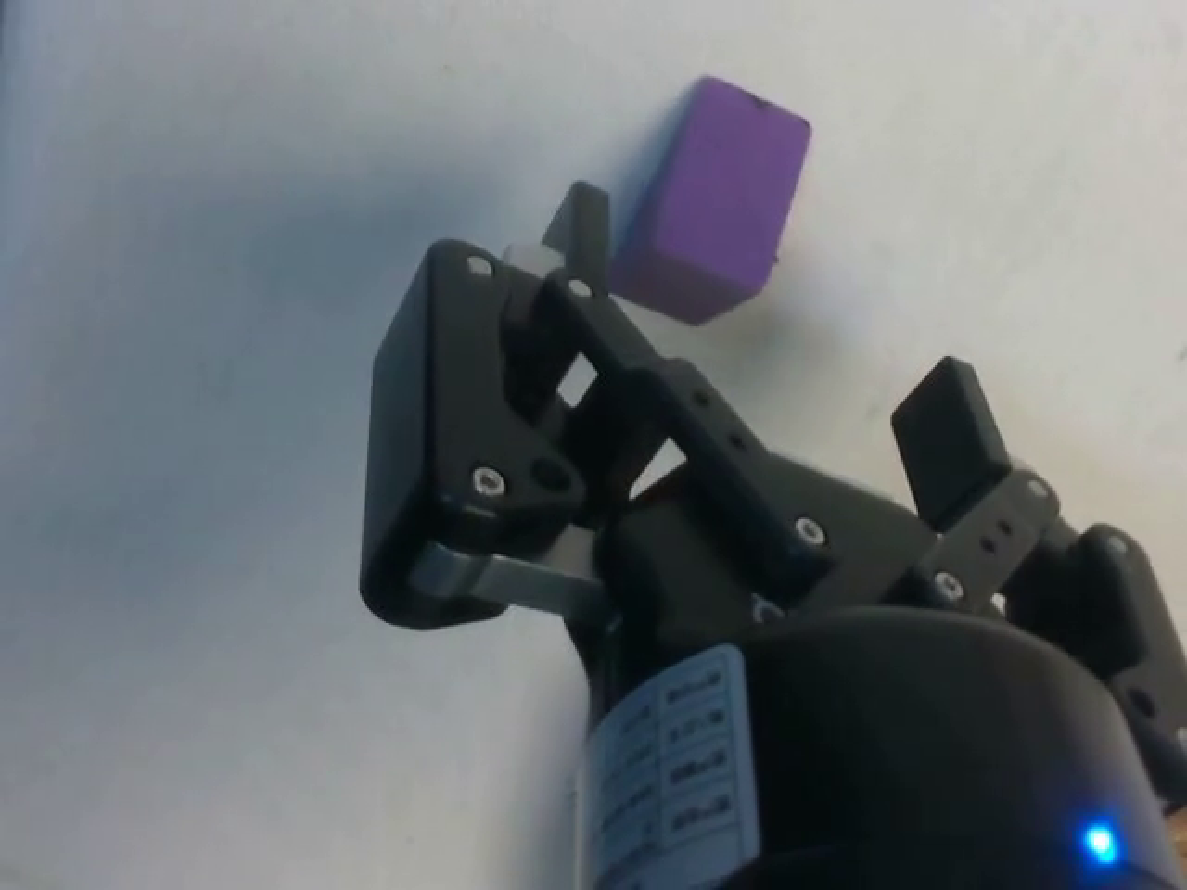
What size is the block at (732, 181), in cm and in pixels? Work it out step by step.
Actual size ~ 5.7 cm
Edge pixels: (668, 315), (770, 104)
Size in the image = sqrt((770 - 668)**2 + (315 - 104)**2) = 234 px
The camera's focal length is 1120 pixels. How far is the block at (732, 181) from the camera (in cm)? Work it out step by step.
Distance from the camera = focal length * actual size / size in the image = 1120 * 5.7 / 234 = 27.3 cm
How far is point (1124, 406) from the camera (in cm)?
31.4
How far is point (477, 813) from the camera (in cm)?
42.5
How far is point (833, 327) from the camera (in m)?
0.30
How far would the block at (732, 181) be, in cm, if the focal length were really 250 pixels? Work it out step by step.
Distance from the camera = focal length * actual size / size in the image = 250 * 5.7 / 234 = 6.1 cm
